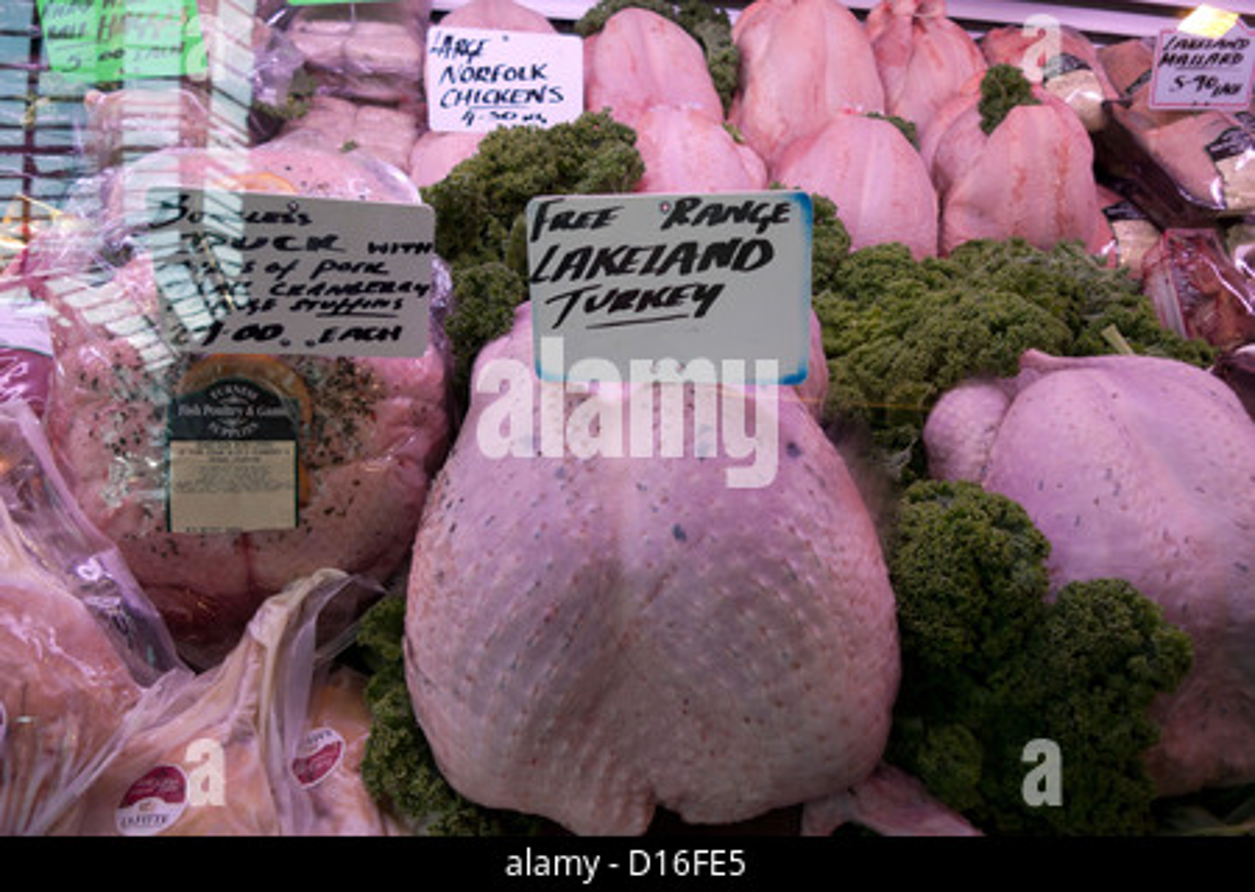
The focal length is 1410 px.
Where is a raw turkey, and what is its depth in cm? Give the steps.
Location: (645, 614)
Endpoints: (416, 547), (891, 692)
Apparent span = √((891 − 416)² + (692 − 547)²) = 497 px
Real span ≈ 24.6 cm
Depth = focal length × real span ÷ apparent span = 1410 × 24.6 ÷ 497 = 69.8 cm
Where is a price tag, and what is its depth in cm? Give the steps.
Location: (291, 274)
Endpoints: (154, 260), (430, 288)
Apparent span = √((430 − 154)² + (288 − 260)²) = 277 px
Real span ≈ 15.0 cm
Depth = focal length × real span ÷ apparent span = 1410 × 15.0 ÷ 277 = 76.4 cm
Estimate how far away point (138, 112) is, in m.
1.033
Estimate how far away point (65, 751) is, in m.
0.684
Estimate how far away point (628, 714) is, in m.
0.703
